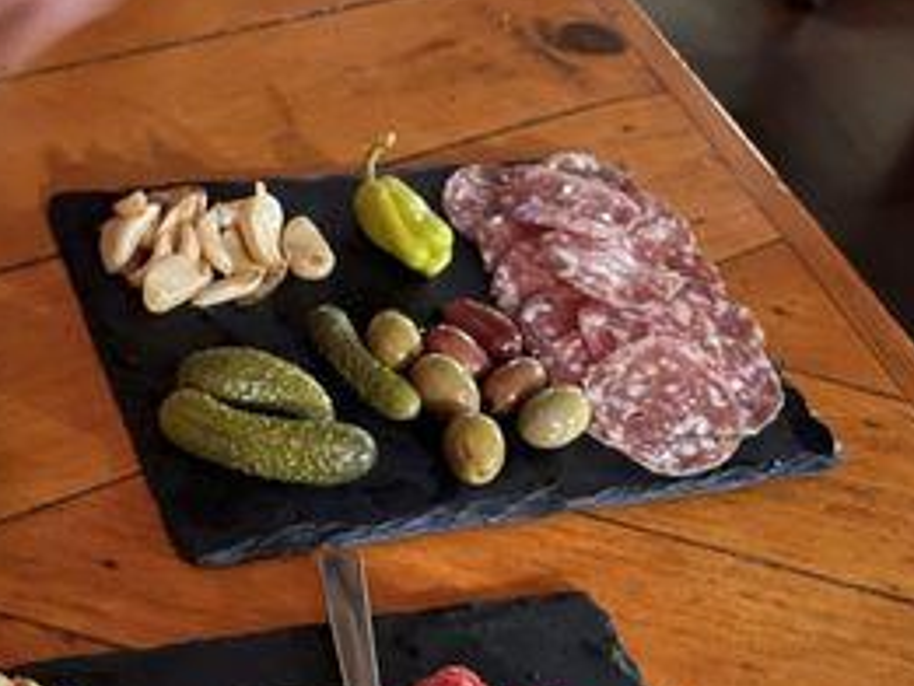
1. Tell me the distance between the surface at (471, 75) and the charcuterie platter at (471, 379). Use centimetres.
18.4 centimetres
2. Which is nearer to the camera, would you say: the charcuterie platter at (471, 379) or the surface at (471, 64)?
the charcuterie platter at (471, 379)
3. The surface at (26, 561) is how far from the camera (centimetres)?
75.2 centimetres
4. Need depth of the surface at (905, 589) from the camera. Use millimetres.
810 millimetres
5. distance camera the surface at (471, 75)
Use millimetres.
958 millimetres
